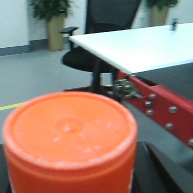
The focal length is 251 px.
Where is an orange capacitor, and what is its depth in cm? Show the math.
Location: (69, 149)
Edges: (5, 156), (135, 156)
Apparent span = 135 - 5 = 130 px
Physical span ≈ 4.2 cm
Depth = focal length × physical span / apparent span = 251 × 4.2 / 130 = 8.1 cm
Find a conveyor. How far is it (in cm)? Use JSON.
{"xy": [180, 103], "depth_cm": 71.9}
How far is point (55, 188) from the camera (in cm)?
7.4
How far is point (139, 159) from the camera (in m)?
0.097
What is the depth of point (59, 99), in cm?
9.8
